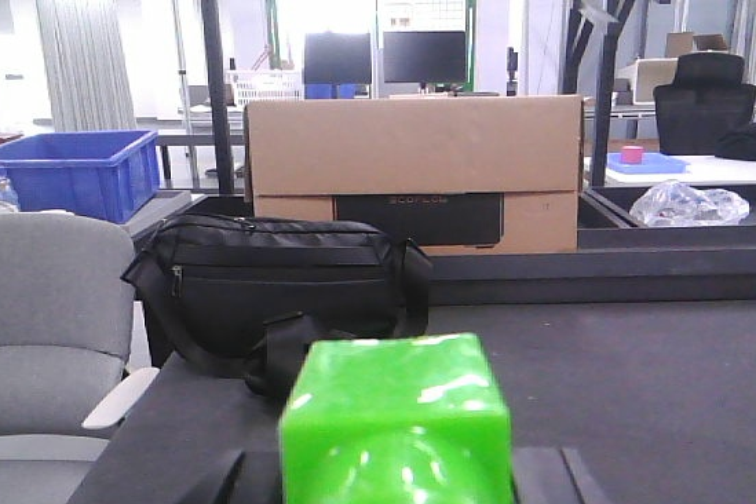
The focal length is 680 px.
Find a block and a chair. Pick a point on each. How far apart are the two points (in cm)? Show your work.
Block: pixel (394, 415), depth ≈ 8.9 cm
Chair: pixel (42, 324), depth ≈ 117.6 cm
Difference in the image plane ≈ 59.7 cm
Depth difference = 117.6 − 8.9 = 108.7 cm
Distance = √(difference in the image plane² + depth difference²) = √(59.7² + 108.7²) = 124.0 cm
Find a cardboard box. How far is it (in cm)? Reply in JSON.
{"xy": [413, 165], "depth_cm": 91.2}
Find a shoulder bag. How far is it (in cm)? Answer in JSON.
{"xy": [276, 295], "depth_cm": 78.7}
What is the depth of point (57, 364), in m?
1.166
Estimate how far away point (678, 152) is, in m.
2.854
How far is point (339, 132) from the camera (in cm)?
90.1
